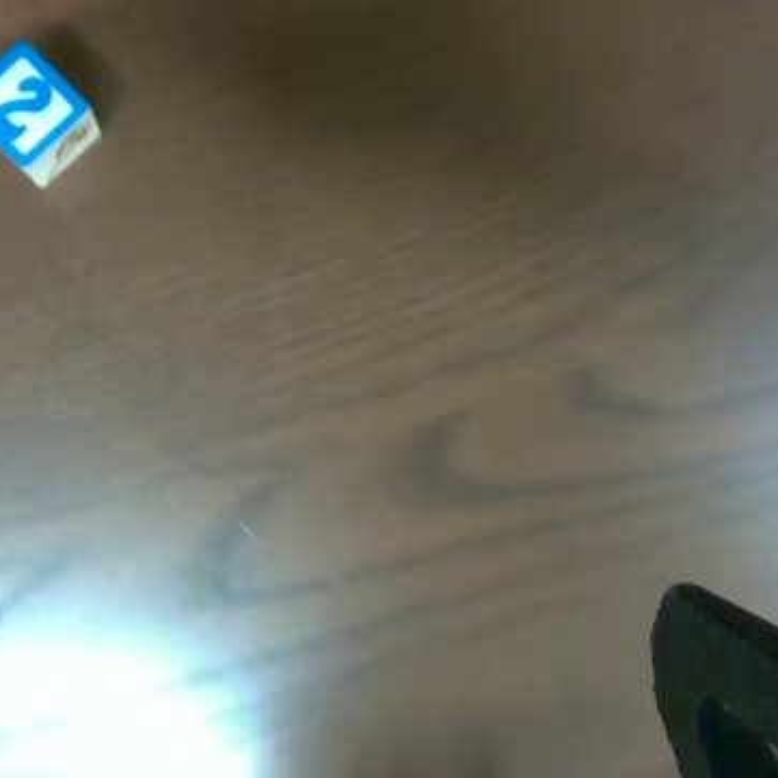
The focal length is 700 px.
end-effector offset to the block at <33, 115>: Left 8.6 cm, up 5.7 cm, forward 16.4 cm.
